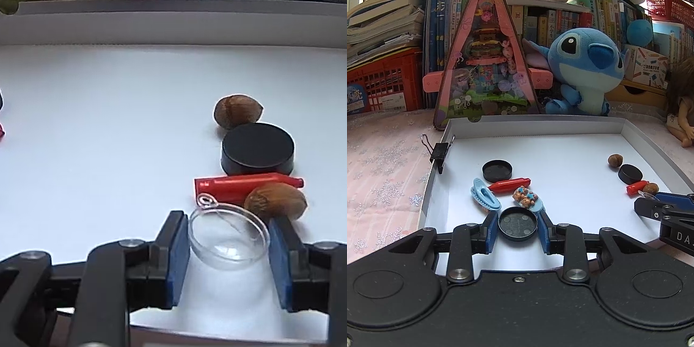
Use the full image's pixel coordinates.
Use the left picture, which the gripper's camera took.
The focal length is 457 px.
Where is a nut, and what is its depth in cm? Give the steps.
Location: (274, 201)
Edges: (242, 205), (305, 199)
Size in the image = sqrt((305 - 242)^2 + (205 - 199)^2) = 63 px
True size: about 2.5 cm
Distance = focal length * true size / size in the image = 457 * 2.5 / 63 = 18.1 cm
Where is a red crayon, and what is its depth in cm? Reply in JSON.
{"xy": [249, 184], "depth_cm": 18.7}
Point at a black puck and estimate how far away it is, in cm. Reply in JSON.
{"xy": [258, 149], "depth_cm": 20.7}
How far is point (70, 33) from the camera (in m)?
0.32
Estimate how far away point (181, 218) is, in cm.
13.3
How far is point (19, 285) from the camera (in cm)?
7.4
